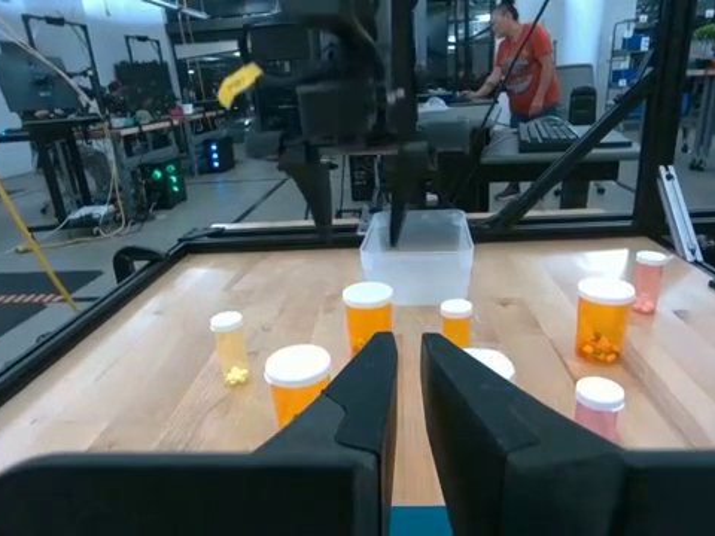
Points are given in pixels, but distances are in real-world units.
distance from the spot at (40, 311) to the spot at (685, 36) is roughly 309.9 cm
Comparing how far the spot at (40, 311) and the spot at (243, 347) are from the camera, the nearer is the spot at (243, 347).
From the viewpoint of this photo, the spot at (615, 154) is 95.9 cm away.
Going straight from the spot at (452, 145) to the spot at (377, 375) covers 30.8 cm.
